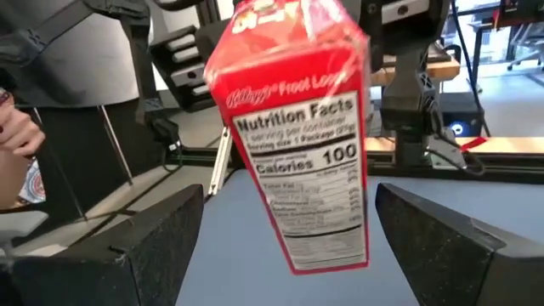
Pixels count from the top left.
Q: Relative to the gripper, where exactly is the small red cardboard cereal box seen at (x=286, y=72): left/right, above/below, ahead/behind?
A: Left by 0.6 centimeters, up by 4.9 centimeters and back by 1.9 centimeters.
